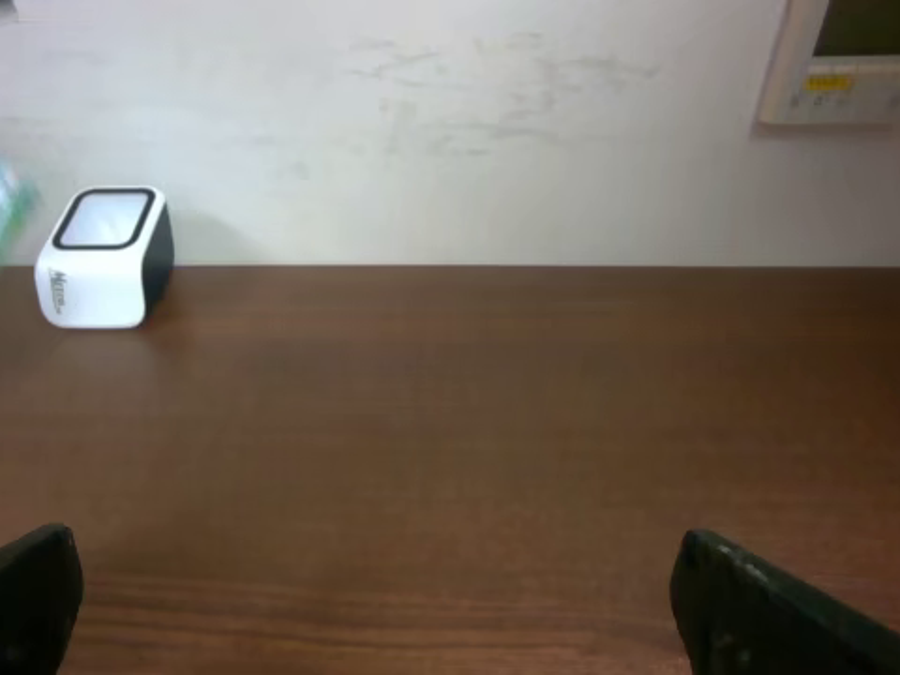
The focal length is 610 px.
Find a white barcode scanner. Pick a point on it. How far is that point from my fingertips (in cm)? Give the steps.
Where the fingertips would meet: pixel (372, 558), depth ~ 9.5 cm
White barcode scanner: pixel (105, 261), depth ~ 49.4 cm
Forward = object depth - fingertip depth = 49.4 - 9.5 = 39.9 cm
Right of the fingertips ~ -21.8 cm
Down from the fingertips ~ -9.5 cm
Total distance = sqrt(forward**2 + right**2 + down**2) = sqrt(39.9**2 + (-21.8)**2 + (-9.5)**2) = 46.4 cm
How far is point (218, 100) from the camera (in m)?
0.558
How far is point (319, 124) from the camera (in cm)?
56.5
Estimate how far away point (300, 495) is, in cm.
34.3
